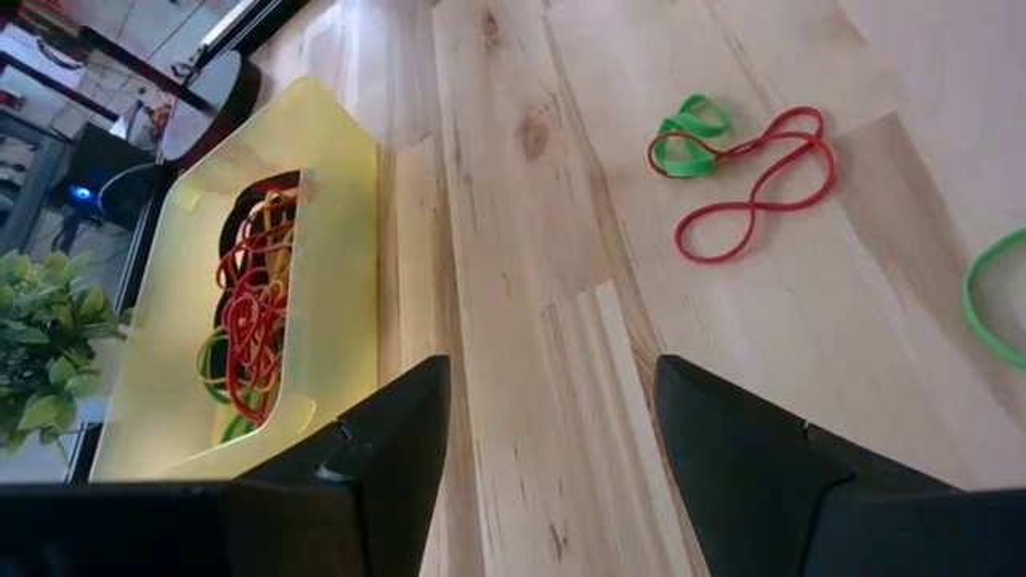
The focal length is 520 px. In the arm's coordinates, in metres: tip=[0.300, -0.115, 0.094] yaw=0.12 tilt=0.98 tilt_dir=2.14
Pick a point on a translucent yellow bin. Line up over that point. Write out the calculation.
Translucent yellow bin: at (329, 326)
Going straight down, the gripper lands at: (703, 460)
Gap right in the image ≈ -0.170 m
Gap up in the image ≈ 0.081 m
Image right, in the arm's axes = (cos(yaw), sin(yaw)) = (cos(0.12), sin(0.12)) = (0.993, 0.120)
Image up, in the arm's axes = (-sin(yaw), cos(yaw)) = (-0.120, 0.993)
Move = gap right × image right + gap up × image up = -0.170 × (0.993, 0.120) + 0.081 × (-0.120, 0.993) = (-0.179, 0.060) m
Target = tip + move = (0.300, -0.115) + (-0.179, 0.060) = (0.121, -0.055) m
Length of the move = √((-0.179)² + 0.060²) = 0.189 m
Lined up to begin with (within 0.02 m)? 0.189 ≥ 0.02, so no
